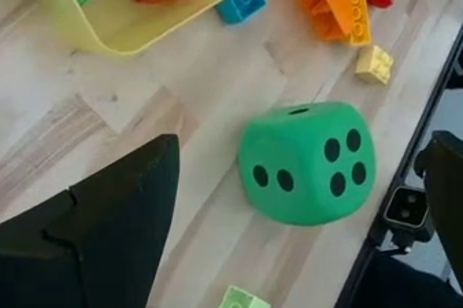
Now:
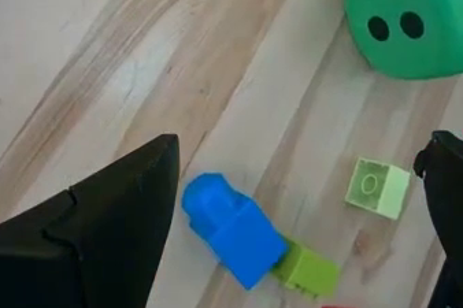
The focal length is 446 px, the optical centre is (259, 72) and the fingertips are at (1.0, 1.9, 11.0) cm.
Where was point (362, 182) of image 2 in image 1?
out of view
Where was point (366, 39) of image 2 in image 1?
[250, 181]
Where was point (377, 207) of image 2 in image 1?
out of view
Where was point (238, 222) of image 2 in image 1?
out of view
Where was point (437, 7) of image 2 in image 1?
[305, 170]
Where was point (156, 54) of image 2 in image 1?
[66, 176]
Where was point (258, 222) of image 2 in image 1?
out of view
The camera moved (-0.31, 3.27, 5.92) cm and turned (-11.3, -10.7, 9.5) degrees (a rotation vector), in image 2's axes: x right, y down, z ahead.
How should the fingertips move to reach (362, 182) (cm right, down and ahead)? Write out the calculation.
Match in image 1: out of view, so can't triangulate
Estimated depth ≈ 29.7 cm
Right of the camera = (x - centre x) · depth / focal length = (362 - 259) · 29.7 / 446 = 6.9 cm
Down from the camera = (y - centre y) · depth / focal length = (182 - 72) · 29.7 / 446 = 7.3 cm
Offset = (right, down, depth) - fingertips = (6.9, 7.3, 29.7) - (1.0, 1.9, 11.0) = (5.9, 5.4, 18.7) cm
Would the fingertips close on that exact spot? no
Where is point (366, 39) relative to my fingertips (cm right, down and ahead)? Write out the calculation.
Match in image 1: (250, 181)
Lens distortion: small
With the camera's turn undone = (250, 181) rotated by (11.3, 10.7, -9.5) degrees = (344, 85)
Disparity in y = 85 - 39 = 46 px
Pixels from centre = 85 - 72 = 13 px
Depth = (focal length · move down - pixels from centre · move ahead) / disparity = (446 · 3.27 - 13 · 5.92) / 46 = (1458.42 - 76.96) / 46 = 1381.46 / 46 = 30.0 cm
Right of the camera = (x - centre x) · depth / focal length = (366 - 259) · 30.0 / 446 = 7.2 cm
Down from the camera = (y - centre y) · depth / focal length = (39 - 72) · 30.0 / 446 = -2.2 cm
Offset = (right, down, depth) - fingertips = (7.2, -2.2, 30.0) - (1.0, 1.9, 11.0) = (6.2, -4.1, 19.0) cm
Would the fingertips close on that exact spot? no
